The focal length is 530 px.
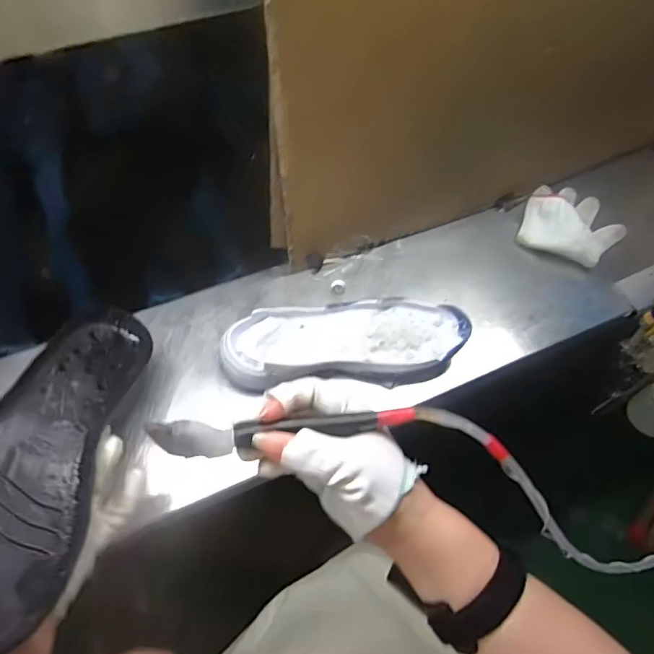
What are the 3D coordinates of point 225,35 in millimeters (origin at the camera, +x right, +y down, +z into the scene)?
(-121, -348, 628)

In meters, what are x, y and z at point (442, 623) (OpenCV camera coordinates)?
(0.073, 0.187, 0.332)

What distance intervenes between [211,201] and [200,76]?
0.151 metres

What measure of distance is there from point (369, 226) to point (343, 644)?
47.9cm

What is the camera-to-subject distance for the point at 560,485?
3.519 ft

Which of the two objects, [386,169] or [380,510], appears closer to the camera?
[380,510]

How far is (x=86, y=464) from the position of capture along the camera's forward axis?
17.62 inches

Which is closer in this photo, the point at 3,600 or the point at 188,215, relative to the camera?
the point at 3,600

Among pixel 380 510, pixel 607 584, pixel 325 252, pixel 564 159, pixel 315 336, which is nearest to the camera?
pixel 380 510

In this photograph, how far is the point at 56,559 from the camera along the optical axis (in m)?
0.387

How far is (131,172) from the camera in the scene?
0.686 metres

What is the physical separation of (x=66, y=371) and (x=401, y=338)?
0.353 m

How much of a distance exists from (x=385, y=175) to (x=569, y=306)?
0.291 metres

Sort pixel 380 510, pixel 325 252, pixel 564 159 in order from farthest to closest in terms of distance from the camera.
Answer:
pixel 564 159, pixel 325 252, pixel 380 510

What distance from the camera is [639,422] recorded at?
2.616 feet

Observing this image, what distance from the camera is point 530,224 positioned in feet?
2.357

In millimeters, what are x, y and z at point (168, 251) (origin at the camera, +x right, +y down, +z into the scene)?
(-213, -101, 708)

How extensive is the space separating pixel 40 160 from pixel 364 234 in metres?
0.518

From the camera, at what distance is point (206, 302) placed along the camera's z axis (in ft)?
2.113

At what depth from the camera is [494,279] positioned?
67.6 centimetres

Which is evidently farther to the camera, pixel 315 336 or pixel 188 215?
pixel 188 215

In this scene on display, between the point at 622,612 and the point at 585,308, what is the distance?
35.15 inches

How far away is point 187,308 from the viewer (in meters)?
0.636
